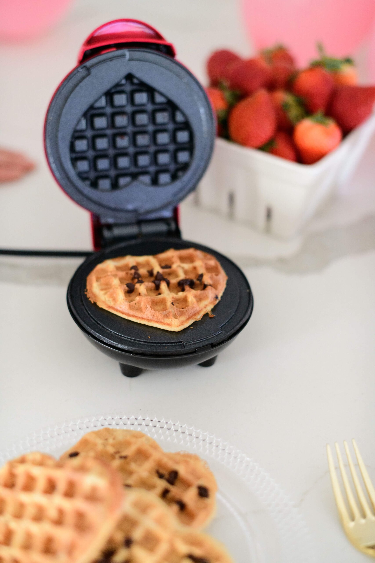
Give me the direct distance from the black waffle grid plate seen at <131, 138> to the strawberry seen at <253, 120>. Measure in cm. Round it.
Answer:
Approximately 11cm.
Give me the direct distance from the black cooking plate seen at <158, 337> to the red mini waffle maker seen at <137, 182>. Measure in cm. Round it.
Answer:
Approximately 14cm.
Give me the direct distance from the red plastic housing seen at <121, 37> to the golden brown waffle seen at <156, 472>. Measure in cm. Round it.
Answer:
Approximately 29cm.
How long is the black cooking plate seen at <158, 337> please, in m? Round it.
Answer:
Estimated 0.12m.
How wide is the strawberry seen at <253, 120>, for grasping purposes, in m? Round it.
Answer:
Looks like 0.04m.
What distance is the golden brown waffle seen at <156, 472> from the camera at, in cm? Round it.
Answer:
Roughly 46cm from the viewpoint.
